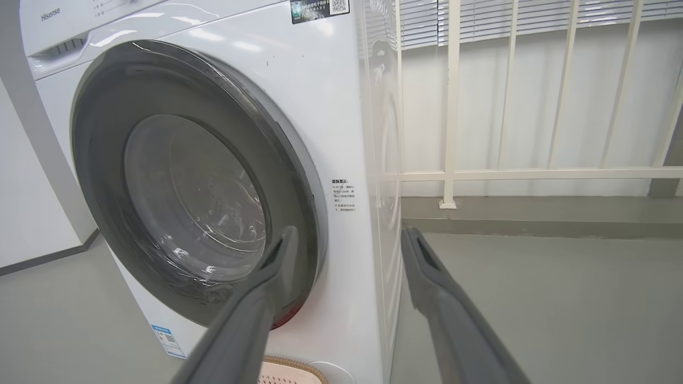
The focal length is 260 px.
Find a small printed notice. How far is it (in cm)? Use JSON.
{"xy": [342, 188], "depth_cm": 35.1}
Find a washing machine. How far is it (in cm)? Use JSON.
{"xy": [221, 100], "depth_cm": 31.2}
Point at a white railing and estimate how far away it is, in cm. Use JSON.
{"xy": [601, 171], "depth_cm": 104.4}
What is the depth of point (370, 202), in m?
0.356
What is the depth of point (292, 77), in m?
0.310
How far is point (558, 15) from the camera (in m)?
0.925
